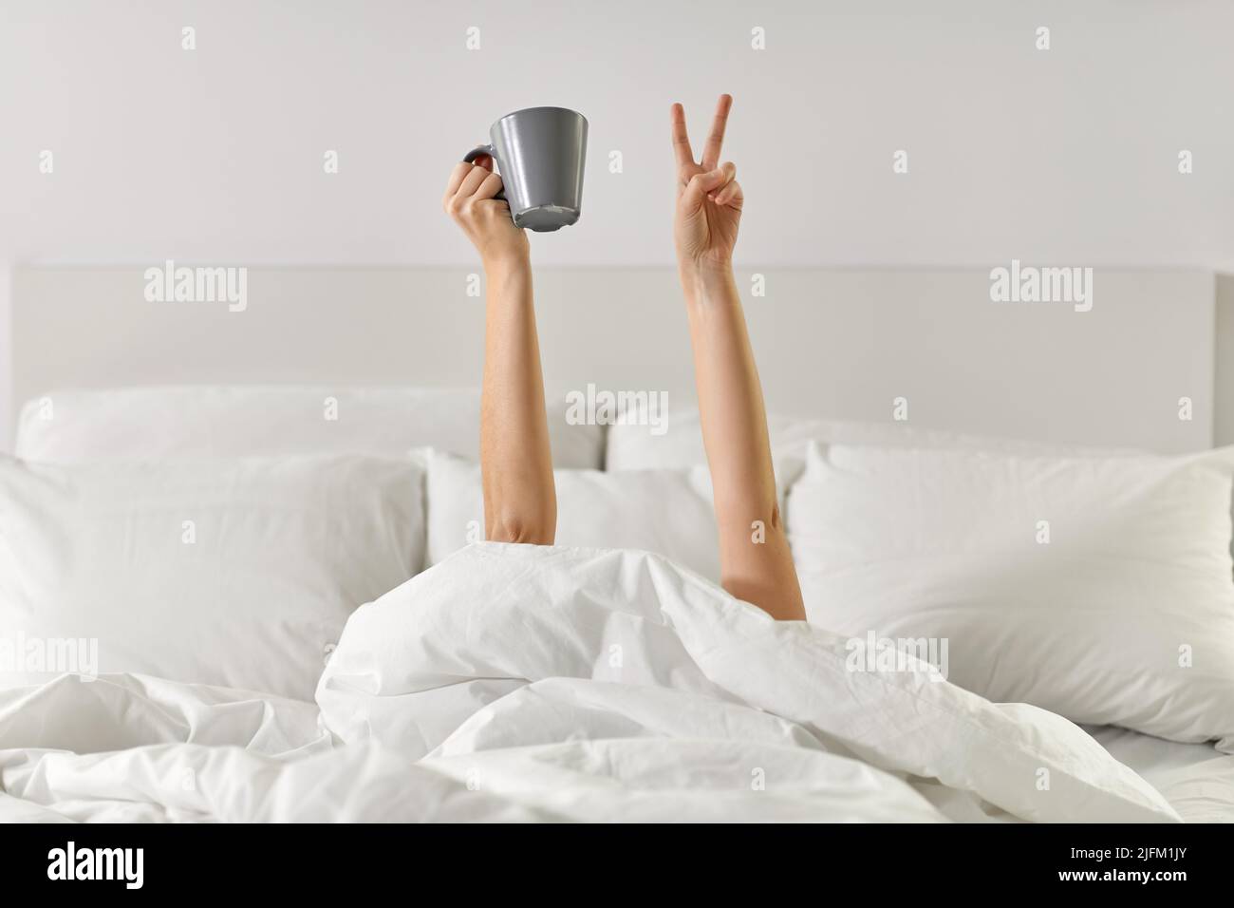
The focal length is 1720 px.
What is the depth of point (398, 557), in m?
1.855
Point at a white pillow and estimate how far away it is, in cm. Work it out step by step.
Pixel: (271, 425)
Edge pixels: (20, 420), (603, 430)
Apparent size = √((603 - 20)² + (430 - 420)²) = 583 px
Physical size ≈ 68.2 cm
Distance = focal length × physical size / apparent size = 1720 × 68.2 / 583 = 201.2 cm
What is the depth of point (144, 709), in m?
1.488
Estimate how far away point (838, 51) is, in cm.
219.8
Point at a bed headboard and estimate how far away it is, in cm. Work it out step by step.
Pixel: (649, 345)
Edge pixels: (19, 319), (1228, 353)
Apparent size = √((1228 - 19)² + (353 - 319)²) = 1209 px
Physical size ≈ 151.8 cm
Distance = focal length × physical size / apparent size = 1720 × 151.8 / 1209 = 216.0 cm
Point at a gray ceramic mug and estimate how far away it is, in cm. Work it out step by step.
Pixel: (539, 164)
Edge pixels: (531, 107), (548, 230)
Apparent size = √((548 - 531)² + (230 - 107)²) = 124 px
Physical size ≈ 11.3 cm
Distance = focal length × physical size / apparent size = 1720 × 11.3 / 124 = 156.7 cm
